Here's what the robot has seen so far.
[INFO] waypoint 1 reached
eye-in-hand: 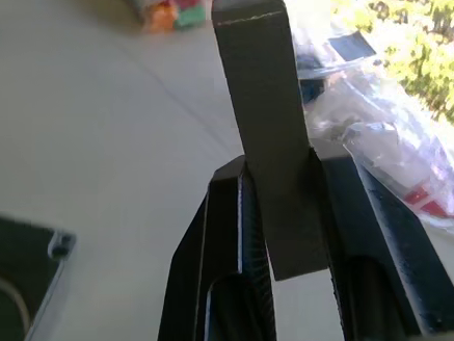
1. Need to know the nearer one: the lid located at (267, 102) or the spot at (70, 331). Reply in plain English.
The nearer one is the lid located at (267, 102).
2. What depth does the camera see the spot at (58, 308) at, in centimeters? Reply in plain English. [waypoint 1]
19 cm from the camera.
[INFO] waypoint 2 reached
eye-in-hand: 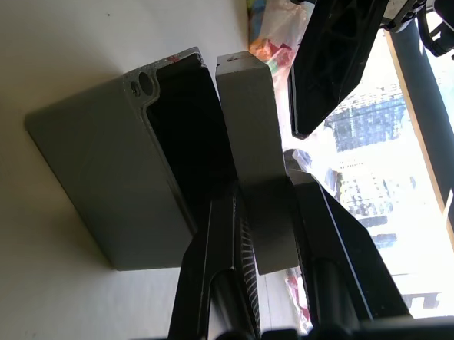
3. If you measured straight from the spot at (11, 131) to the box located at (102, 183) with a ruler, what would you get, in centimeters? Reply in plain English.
~3 cm
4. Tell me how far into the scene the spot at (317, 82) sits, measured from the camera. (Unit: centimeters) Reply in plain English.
That's 12 cm.
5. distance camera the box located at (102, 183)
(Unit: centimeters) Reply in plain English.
It's about 10 cm away.
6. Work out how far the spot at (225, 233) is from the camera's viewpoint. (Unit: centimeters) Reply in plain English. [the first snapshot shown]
Its depth is about 7 cm.
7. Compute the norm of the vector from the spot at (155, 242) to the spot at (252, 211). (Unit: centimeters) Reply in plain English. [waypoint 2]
approx 4 cm
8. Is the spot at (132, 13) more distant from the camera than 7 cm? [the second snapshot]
yes
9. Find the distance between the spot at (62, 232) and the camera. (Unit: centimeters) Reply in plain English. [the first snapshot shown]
20 cm.
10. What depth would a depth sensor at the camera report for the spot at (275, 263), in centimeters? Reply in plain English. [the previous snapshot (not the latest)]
Depth: 10 cm.
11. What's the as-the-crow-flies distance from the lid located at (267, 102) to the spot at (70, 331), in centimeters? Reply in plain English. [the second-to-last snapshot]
I'd say 15 cm.
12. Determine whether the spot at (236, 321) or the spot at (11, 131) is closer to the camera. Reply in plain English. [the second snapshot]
Looks like the spot at (236, 321).
